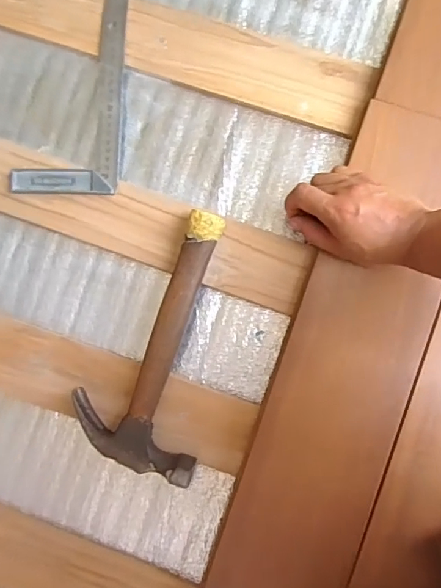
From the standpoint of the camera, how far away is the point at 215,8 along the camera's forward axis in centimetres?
53.5

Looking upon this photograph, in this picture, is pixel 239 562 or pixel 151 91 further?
pixel 151 91

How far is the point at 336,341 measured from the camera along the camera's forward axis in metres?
0.49

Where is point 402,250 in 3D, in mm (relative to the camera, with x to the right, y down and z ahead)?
(170, -41, 442)

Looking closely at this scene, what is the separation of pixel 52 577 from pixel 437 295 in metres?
0.51

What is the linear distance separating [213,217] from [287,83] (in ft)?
0.58

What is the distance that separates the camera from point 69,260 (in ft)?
1.74

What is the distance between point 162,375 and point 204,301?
9.3 cm

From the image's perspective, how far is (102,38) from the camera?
531 mm

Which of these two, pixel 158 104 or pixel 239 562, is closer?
pixel 239 562

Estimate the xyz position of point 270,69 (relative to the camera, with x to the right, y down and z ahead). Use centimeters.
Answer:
(5.5, -24.8, 52.6)

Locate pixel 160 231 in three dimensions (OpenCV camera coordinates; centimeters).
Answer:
(-6.6, -6.8, 51.5)

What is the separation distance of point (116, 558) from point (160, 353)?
23.3 centimetres

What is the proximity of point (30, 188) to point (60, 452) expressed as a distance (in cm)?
29.6

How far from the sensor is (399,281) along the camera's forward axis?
485 mm

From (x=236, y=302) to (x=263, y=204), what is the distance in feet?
0.37

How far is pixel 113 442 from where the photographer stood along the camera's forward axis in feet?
1.58

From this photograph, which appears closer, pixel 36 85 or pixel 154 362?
pixel 154 362

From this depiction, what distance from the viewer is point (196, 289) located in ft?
1.66

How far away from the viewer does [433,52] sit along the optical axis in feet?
1.63

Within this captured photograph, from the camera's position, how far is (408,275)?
0.48 meters
